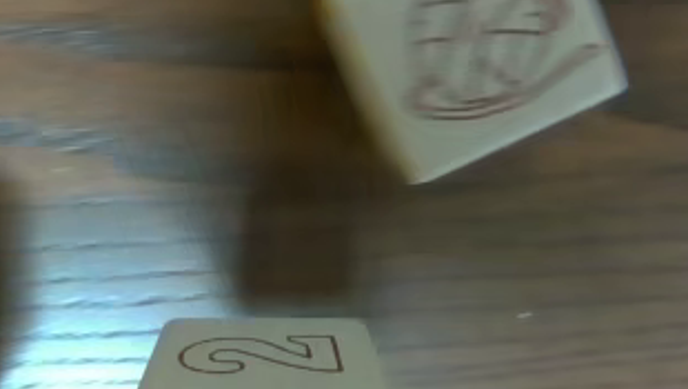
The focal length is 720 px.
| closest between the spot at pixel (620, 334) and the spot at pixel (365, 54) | the spot at pixel (365, 54) |
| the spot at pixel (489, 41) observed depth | 4 inches |
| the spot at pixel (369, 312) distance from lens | 5 inches |
